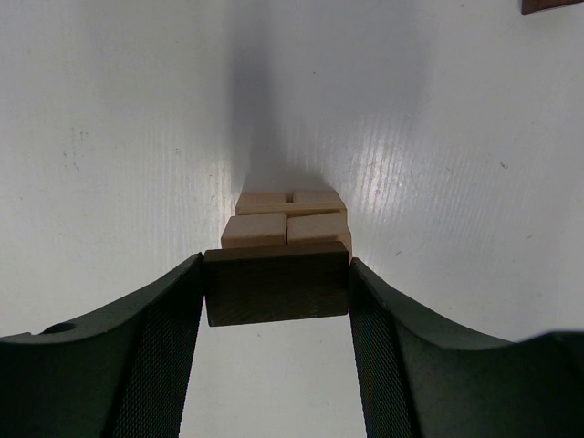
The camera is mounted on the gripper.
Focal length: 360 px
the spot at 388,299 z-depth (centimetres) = 9.7
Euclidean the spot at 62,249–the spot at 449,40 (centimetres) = 28.3
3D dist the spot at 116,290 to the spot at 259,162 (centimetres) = 14.2
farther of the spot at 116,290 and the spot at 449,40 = spot at 116,290
